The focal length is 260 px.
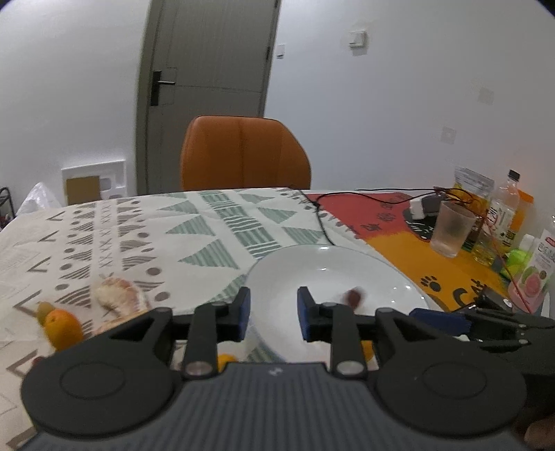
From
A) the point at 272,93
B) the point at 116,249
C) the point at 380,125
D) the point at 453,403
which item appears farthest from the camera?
the point at 272,93

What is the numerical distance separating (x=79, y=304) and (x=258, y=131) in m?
0.778

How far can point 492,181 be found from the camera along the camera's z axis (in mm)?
531

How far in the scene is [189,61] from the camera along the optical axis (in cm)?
129.5

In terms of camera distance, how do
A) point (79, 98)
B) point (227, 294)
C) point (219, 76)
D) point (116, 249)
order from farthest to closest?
point (219, 76) > point (79, 98) > point (116, 249) > point (227, 294)

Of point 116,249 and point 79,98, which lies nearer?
point 116,249

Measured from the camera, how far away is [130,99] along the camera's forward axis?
1.235 m

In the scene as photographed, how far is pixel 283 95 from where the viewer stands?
1486 mm

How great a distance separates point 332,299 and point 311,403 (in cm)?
25.3

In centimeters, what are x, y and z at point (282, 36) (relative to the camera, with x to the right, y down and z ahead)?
(4.8, -130.3, 136.7)

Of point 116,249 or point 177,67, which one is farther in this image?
point 177,67

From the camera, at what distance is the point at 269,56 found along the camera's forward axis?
1510mm

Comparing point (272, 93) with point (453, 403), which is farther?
point (272, 93)

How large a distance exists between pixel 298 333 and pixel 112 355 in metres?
0.205

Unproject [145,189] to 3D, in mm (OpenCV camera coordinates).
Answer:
(-862, -279, 1549)

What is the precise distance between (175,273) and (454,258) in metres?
0.523

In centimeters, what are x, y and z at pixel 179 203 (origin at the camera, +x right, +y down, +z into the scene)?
(-18.5, -5.3, 47.1)

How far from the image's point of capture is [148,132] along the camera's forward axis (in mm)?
1393

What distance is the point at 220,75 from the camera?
4.711 ft

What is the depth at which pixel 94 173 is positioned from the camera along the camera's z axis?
1.291 m

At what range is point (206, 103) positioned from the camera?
1488mm

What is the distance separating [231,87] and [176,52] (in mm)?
456

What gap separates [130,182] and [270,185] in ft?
3.601
